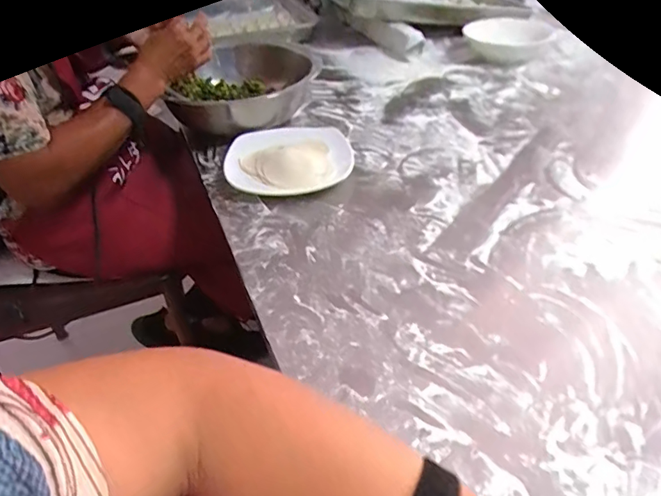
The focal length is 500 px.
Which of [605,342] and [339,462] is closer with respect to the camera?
[339,462]

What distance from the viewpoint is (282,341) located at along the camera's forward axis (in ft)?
1.533

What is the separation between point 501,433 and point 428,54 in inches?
30.33

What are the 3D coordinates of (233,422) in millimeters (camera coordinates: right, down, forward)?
(-42, 76, 215)

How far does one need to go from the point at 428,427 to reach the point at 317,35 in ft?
2.879

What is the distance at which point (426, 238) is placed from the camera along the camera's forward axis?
1.857ft

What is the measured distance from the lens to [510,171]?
2.154 feet

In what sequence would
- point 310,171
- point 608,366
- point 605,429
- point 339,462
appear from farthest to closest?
point 310,171
point 608,366
point 605,429
point 339,462

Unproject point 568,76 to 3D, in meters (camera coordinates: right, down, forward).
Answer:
(0.416, -0.299, 0.867)

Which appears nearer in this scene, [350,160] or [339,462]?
[339,462]

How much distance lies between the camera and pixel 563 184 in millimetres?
629

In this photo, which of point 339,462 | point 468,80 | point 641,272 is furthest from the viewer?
point 468,80

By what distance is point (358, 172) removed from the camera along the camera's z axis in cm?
66.1

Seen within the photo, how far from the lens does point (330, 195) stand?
627mm

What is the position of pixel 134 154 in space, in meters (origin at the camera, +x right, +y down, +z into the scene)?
(-0.276, -0.131, 0.697)

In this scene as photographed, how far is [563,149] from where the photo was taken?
2.269ft

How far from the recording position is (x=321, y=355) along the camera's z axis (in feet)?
1.495

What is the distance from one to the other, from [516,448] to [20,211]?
64.8 cm

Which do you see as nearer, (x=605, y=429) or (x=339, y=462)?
(x=339, y=462)

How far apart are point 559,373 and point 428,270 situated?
16.0cm

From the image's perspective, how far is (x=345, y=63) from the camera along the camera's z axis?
938 mm

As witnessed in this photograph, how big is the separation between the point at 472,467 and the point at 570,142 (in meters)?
0.513

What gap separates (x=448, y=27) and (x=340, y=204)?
2.106 ft
